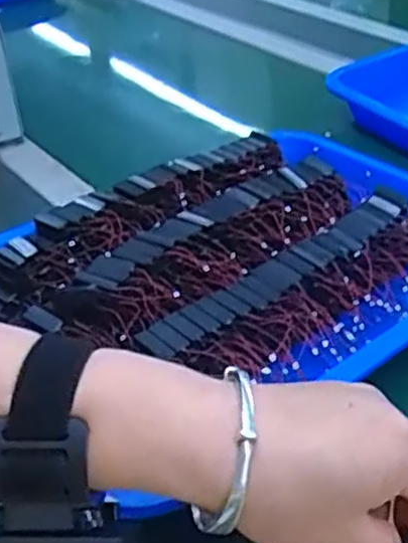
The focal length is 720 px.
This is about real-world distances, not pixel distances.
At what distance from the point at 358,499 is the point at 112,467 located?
0.291ft

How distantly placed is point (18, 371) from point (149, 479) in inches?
2.36

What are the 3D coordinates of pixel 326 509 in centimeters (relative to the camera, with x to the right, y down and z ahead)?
(4.4, 8.6, 25.4)

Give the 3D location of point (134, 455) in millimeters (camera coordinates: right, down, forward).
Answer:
(-24, 65, 254)

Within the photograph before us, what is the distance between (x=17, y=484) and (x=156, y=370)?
61 mm

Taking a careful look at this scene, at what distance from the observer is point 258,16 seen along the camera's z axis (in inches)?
55.52

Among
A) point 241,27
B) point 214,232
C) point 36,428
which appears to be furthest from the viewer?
point 241,27

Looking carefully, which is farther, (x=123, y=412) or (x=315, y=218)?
(x=315, y=218)

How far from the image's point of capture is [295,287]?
42.8 cm

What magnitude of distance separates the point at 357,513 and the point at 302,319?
0.18 metres

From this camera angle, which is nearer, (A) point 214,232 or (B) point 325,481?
(B) point 325,481

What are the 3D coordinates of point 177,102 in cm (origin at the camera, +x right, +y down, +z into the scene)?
(-10.1, -67.0, 288.7)

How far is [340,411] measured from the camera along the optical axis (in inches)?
10.51

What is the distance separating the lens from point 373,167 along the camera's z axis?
565 millimetres

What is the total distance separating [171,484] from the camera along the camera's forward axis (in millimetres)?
256

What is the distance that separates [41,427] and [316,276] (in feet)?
0.77

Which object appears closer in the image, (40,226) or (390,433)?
(390,433)

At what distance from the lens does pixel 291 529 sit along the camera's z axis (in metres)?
0.26

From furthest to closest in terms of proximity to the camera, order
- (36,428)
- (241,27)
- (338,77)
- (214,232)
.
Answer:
(241,27), (338,77), (214,232), (36,428)

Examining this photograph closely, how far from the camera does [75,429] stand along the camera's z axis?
0.821 ft

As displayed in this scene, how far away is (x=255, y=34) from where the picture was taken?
1449 millimetres

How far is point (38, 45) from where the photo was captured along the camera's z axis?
2.42 metres

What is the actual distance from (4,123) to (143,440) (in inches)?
21.97
